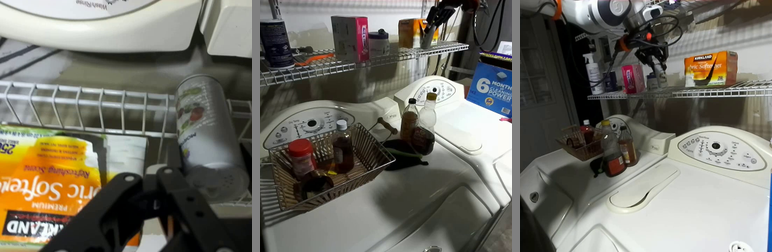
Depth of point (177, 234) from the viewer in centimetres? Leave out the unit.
8.8
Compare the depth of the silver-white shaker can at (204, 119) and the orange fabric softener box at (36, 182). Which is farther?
orange fabric softener box
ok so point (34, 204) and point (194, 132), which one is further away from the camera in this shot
point (34, 204)
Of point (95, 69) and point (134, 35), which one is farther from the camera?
point (95, 69)
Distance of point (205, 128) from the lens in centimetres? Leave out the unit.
15.4
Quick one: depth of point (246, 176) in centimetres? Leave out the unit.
13.7
